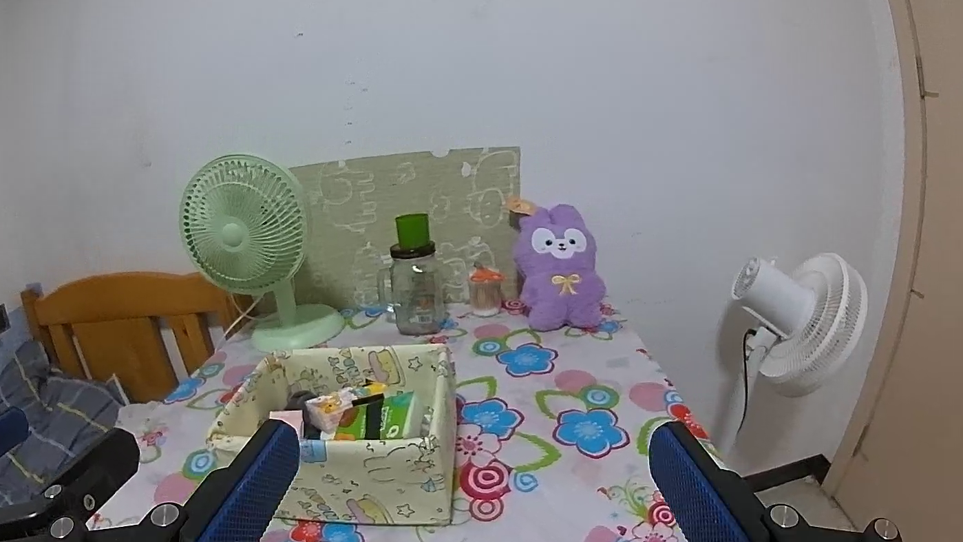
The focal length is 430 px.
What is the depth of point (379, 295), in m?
0.809
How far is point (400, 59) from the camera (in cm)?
65.2
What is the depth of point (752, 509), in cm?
6.5
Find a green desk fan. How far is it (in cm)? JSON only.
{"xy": [250, 245], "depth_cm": 54.0}
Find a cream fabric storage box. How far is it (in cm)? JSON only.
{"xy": [367, 486], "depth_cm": 29.6}
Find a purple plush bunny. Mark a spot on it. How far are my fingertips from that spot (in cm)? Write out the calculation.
Where the fingertips would meet: pixel (476, 420), depth ≈ 12.9 cm
Purple plush bunny: pixel (561, 269), depth ≈ 65.7 cm
Ahead = object depth − fingertip depth = 65.7 − 12.9 = 52.8 cm
Right of the fingertips ≈ 13.8 cm
Down from the fingertips ≈ -8.9 cm
Distance = √(ahead² + right² + down²) = √(52.8² + 13.8² + (-8.9)²) = 55.3 cm
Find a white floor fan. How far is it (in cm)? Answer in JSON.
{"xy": [800, 321], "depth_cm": 60.4}
